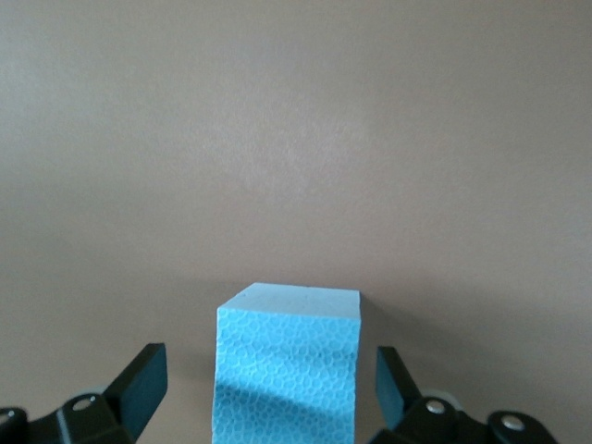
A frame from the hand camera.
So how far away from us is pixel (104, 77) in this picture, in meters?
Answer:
Around 0.213m.
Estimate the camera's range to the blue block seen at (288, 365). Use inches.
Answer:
Around 5.6in.
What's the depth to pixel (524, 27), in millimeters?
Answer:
Around 183mm.
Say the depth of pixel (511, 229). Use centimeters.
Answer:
Around 18.4cm.
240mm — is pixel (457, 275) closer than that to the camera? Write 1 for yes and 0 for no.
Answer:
1
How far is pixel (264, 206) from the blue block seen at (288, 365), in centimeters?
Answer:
Around 9.0cm.
